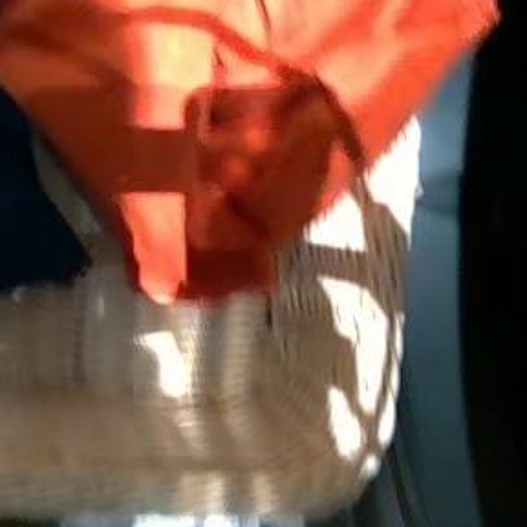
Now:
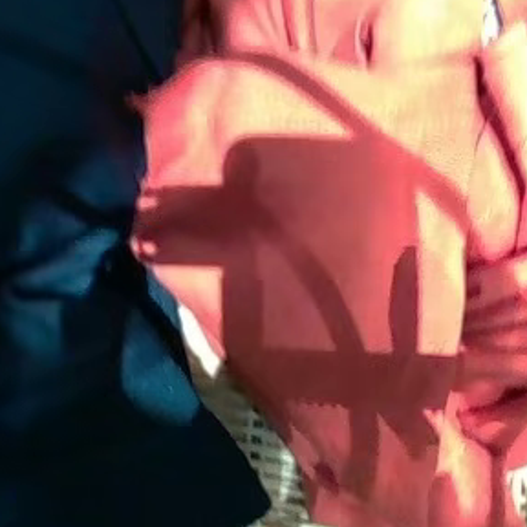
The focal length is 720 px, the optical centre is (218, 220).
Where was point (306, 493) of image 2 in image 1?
[118, 254]
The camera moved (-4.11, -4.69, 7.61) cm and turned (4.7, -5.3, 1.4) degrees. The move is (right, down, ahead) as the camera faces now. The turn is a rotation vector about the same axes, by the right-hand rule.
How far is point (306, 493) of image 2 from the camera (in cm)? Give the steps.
Same point in image 1: (118, 254)
Lens distortion: small
Corrected for the turn = (118, 254) rotated by (-4.7, 5.3, -1.4) degrees = (186, 315)
Shift in y = 315 - 493 = -178 px
Pixels from centre = 315 - 220 = 95 px
Depth = (focal length * move down - pixels from centre * move ahead) / shift = (720 * (-4.69) - 95 * 7.61) / (-178) = (-3376.8 - 722.95) / (-178) = -4099.75 / (-178) = 23.0 cm
